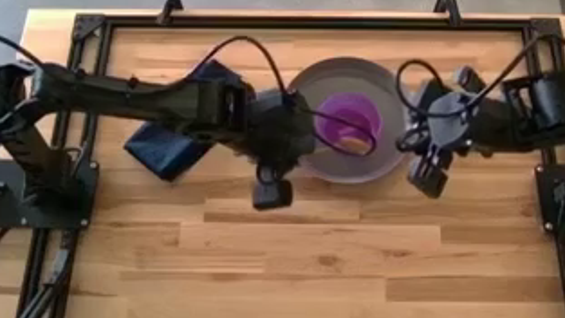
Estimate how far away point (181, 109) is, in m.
0.715
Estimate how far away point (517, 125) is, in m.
0.626
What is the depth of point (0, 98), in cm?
68.3
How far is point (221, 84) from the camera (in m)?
0.754
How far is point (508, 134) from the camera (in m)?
0.633
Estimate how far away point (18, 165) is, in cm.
82.6
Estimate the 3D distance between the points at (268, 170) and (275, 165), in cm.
1.7
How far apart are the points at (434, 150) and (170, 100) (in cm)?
34.3
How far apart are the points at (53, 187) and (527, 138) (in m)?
0.694
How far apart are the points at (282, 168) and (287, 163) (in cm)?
1.2
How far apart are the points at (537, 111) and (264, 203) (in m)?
0.403
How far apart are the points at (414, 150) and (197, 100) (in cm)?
28.7
